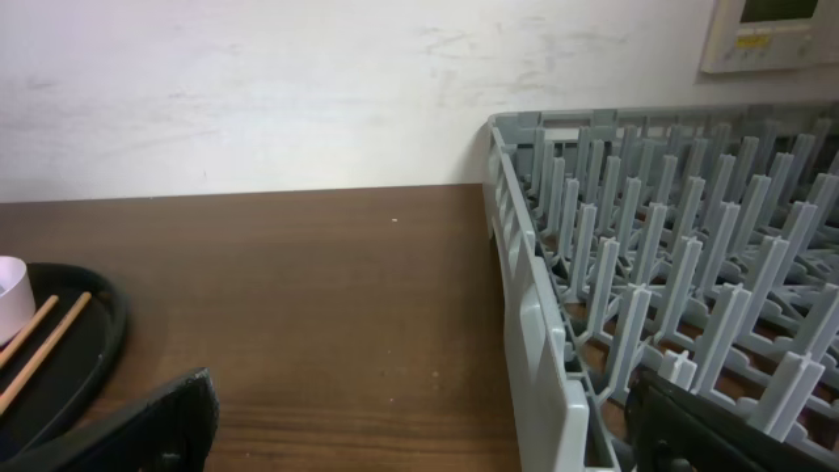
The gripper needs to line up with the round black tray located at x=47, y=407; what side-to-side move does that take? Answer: Left: 264 millimeters
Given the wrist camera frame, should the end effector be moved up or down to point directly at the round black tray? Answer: Down
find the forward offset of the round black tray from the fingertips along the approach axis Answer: Approx. 150 millimeters
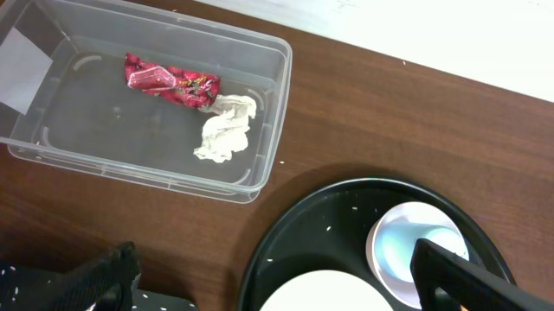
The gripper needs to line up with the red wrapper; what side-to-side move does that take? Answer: Left: 123 millimeters
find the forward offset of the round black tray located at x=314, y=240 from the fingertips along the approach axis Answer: Approx. 210 millimeters
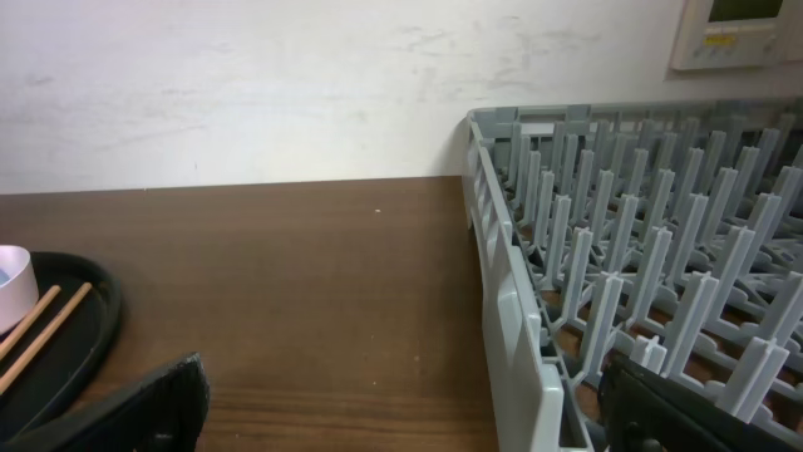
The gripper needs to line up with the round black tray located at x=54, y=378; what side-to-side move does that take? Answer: Left: 266 millimeters
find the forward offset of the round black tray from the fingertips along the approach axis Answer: Approx. 160 millimeters
